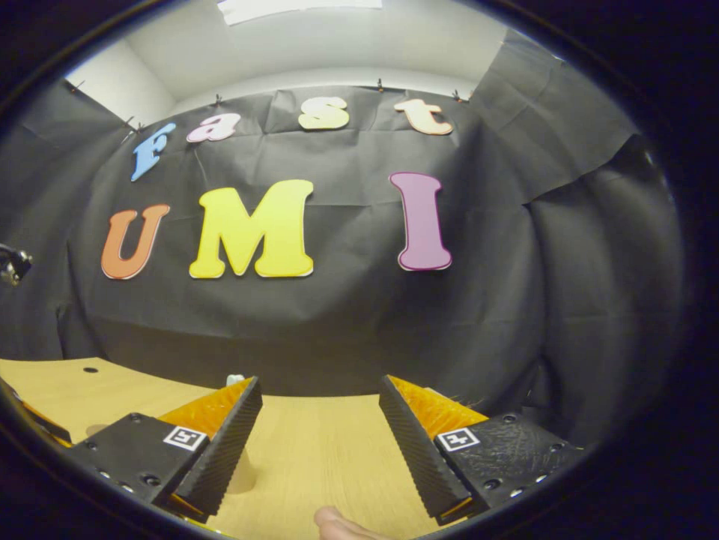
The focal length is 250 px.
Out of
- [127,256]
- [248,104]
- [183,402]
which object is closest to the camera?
[183,402]

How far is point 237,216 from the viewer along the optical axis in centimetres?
61.0

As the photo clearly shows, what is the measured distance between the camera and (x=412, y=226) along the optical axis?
0.61 meters

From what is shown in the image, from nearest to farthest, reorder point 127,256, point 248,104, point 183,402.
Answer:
1. point 183,402
2. point 127,256
3. point 248,104

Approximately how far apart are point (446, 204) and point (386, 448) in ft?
2.20

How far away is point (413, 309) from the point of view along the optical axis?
0.59 m

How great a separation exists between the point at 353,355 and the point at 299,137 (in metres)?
0.82

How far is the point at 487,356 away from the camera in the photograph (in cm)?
58.3

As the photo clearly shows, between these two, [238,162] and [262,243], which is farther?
[238,162]

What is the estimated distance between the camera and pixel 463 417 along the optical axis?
87mm

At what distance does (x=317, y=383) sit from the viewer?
54.2cm

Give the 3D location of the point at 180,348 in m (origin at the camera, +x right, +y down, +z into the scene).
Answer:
(-0.472, 0.240, 0.478)

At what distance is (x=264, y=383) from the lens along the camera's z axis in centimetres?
51.6

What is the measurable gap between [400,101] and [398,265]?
0.84 meters

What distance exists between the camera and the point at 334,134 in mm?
732

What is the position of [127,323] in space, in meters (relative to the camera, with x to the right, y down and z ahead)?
(-0.688, 0.181, 0.444)

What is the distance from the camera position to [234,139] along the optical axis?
2.275ft

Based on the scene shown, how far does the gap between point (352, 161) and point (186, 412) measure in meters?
0.79

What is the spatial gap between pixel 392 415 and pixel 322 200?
625 millimetres

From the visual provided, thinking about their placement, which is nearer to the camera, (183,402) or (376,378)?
(183,402)

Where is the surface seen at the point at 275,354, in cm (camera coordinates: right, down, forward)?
(-20.3, 23.7, 53.1)

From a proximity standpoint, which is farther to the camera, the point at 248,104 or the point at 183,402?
the point at 248,104

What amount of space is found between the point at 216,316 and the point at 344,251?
1.251 feet
